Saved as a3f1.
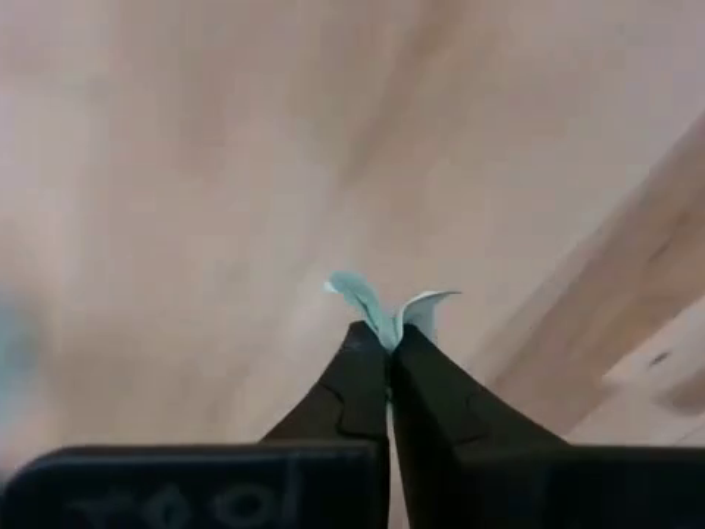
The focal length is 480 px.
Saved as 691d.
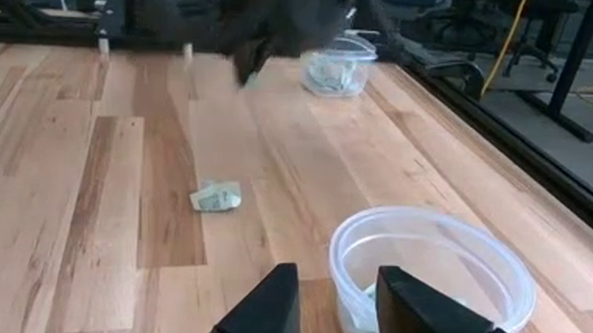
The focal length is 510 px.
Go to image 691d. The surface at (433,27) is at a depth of 360.8 cm.
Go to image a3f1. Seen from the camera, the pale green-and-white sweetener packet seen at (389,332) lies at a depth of 9.9 cm.
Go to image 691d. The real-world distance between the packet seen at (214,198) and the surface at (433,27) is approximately 351.7 cm.
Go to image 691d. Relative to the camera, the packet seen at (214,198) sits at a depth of 40.1 cm.
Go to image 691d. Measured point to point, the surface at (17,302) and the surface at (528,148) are 48.9 cm apart.
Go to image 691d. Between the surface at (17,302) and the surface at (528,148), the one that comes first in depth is the surface at (17,302).
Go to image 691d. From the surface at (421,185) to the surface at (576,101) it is 366.6 cm.
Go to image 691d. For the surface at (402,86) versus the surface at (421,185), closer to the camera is the surface at (421,185).
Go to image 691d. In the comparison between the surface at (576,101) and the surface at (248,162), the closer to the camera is the surface at (248,162).
